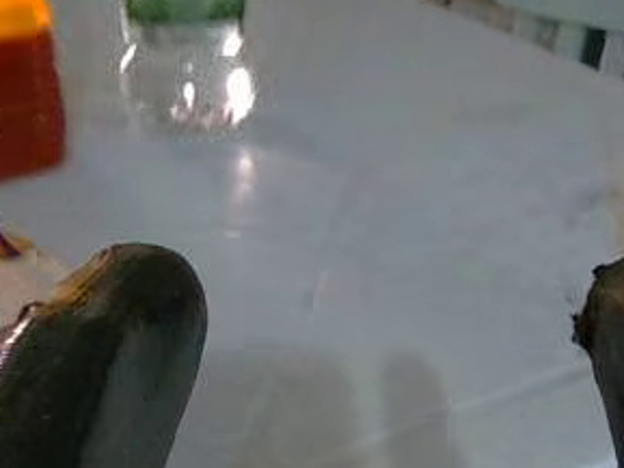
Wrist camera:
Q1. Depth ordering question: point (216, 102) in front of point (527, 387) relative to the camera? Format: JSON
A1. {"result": false}

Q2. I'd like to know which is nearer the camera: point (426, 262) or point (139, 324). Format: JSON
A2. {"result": "point (139, 324)"}

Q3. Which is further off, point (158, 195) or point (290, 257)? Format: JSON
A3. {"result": "point (158, 195)"}

